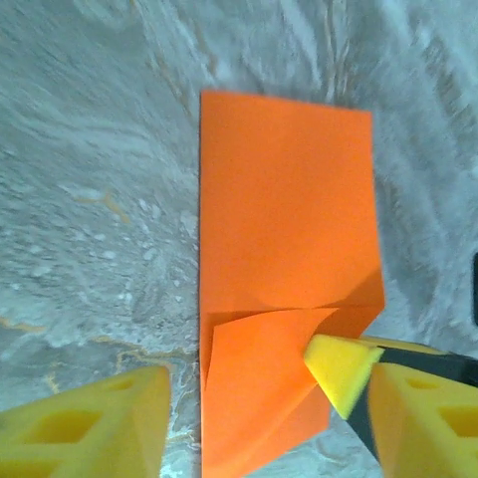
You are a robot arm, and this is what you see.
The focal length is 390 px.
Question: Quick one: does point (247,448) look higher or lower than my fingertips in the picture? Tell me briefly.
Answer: In the picture, point (247,448) appears lower than the fingertips.

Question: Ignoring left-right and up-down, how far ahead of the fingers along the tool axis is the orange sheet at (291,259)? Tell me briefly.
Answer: The orange sheet at (291,259): 0.103 m.

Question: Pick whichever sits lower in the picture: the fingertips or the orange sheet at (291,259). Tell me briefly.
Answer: In the picture, the fingertips appear lower than the orange sheet at (291,259).

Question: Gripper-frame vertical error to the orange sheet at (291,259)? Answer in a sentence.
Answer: Move 0.021 m down.

